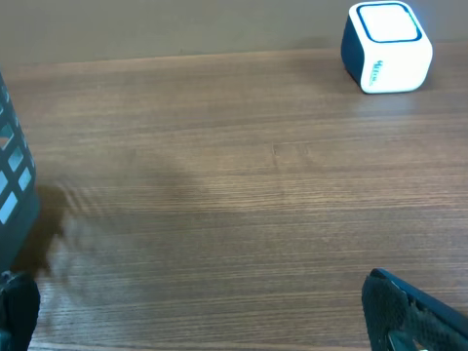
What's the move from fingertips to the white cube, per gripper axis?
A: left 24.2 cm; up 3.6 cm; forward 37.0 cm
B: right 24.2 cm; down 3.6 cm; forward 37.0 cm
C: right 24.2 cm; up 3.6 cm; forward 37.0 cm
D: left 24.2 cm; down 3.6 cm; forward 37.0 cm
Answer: C
